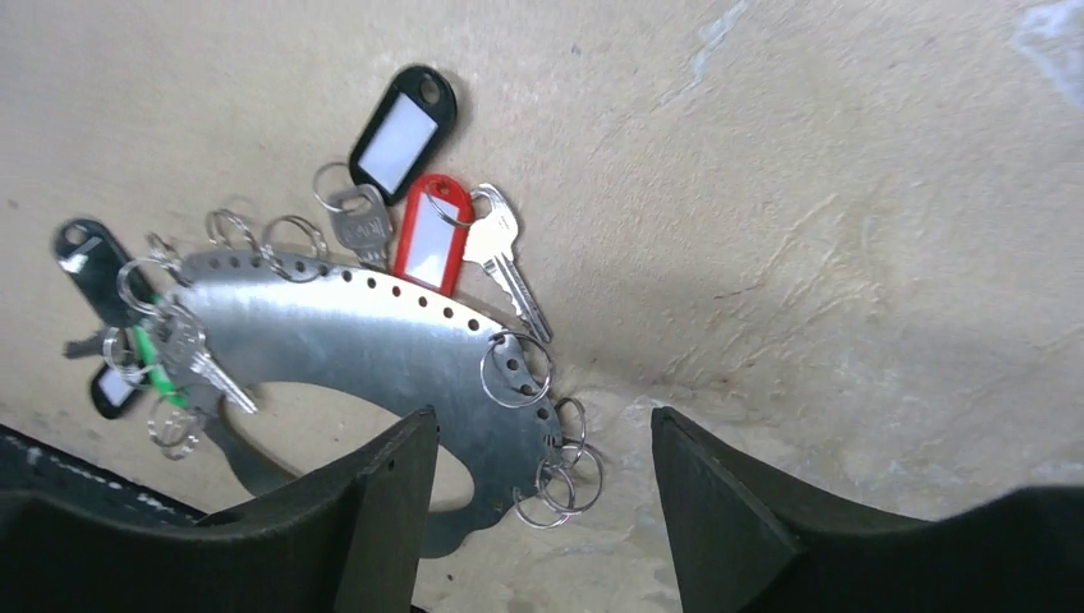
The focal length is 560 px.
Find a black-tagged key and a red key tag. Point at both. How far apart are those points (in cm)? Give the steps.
Black-tagged key: pixel (412, 121), depth: about 16.5 cm
Red key tag: pixel (439, 217), depth: about 17.2 cm
Gap in the image plane: about 2.8 cm
Depth gap = 17.2 - 16.5 = 0.7 cm
Straight-line distance = sqrt(gap in the image plane^2 + depth gap^2) = sqrt(2.8^2 + 0.7^2) = 2.9 cm
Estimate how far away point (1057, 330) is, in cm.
13.8
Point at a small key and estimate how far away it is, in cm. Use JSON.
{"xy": [495, 230], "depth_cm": 17.2}
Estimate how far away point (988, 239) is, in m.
0.136
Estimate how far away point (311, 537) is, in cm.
7.4
